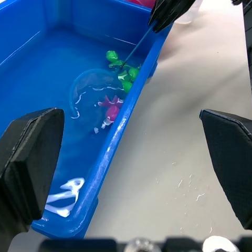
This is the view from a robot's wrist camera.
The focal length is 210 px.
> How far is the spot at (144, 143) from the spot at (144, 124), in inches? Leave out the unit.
1.0
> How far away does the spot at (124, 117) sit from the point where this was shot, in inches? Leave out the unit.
7.0
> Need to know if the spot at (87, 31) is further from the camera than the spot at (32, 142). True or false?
true
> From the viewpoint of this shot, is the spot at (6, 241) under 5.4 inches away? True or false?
true
